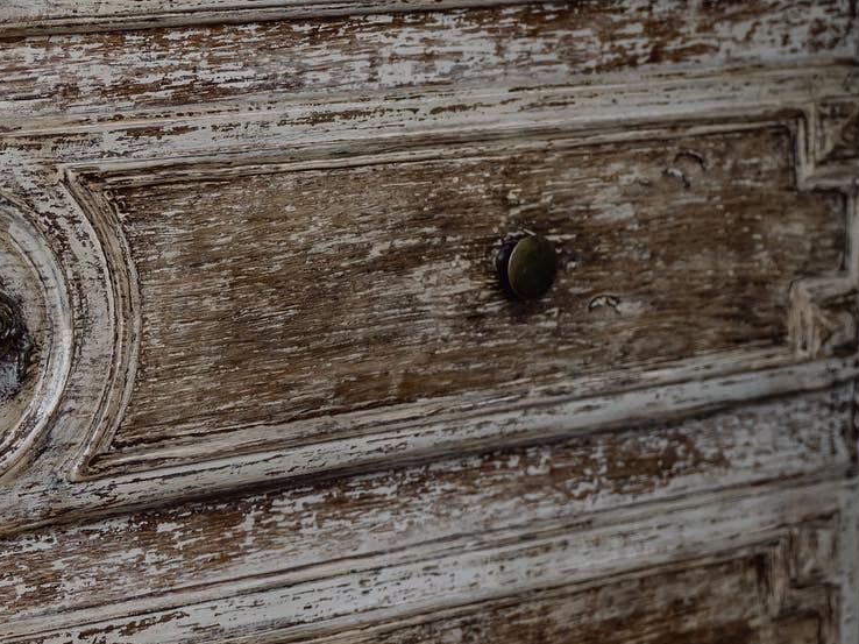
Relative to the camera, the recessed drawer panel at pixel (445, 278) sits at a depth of 114.7cm.
